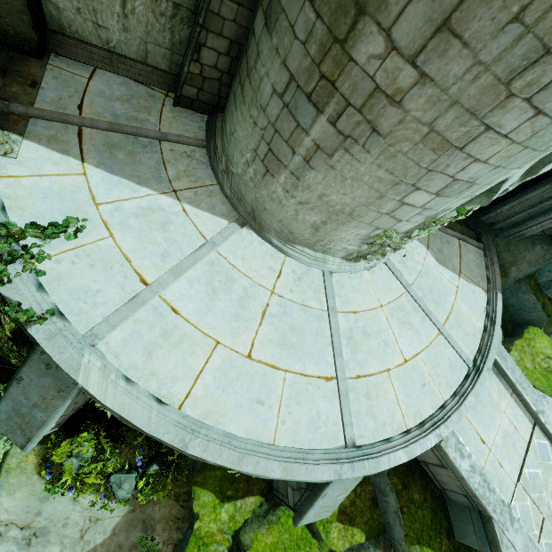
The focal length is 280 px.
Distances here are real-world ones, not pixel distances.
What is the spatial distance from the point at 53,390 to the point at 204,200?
420cm

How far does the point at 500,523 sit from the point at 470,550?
1.64 metres

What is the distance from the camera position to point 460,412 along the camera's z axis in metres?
6.81

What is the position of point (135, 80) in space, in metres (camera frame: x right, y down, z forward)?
(-3.17, -4.43, 6.42)

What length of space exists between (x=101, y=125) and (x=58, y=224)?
2560 millimetres

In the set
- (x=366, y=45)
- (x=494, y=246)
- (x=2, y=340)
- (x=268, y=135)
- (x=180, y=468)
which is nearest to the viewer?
(x=366, y=45)

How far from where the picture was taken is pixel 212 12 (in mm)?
5063

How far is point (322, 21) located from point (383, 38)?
2.83 ft

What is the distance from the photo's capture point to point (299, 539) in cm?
682

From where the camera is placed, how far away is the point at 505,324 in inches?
411

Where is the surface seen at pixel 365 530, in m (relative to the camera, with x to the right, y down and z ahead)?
(2.22, 6.28, 7.05)

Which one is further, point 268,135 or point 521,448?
point 521,448

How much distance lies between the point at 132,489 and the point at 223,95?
30.9ft

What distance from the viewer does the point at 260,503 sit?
7.21 metres

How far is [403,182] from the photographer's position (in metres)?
4.43

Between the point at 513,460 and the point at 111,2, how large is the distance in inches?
541

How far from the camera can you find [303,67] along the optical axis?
155 inches

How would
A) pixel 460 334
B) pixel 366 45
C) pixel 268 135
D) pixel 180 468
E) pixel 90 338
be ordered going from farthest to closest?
1. pixel 460 334
2. pixel 180 468
3. pixel 268 135
4. pixel 90 338
5. pixel 366 45

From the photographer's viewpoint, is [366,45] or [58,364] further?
[58,364]

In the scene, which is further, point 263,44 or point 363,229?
point 363,229

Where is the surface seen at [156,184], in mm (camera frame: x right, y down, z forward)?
(-2414, -1858, 5770)

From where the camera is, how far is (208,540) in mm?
6324

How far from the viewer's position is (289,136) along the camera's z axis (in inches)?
185
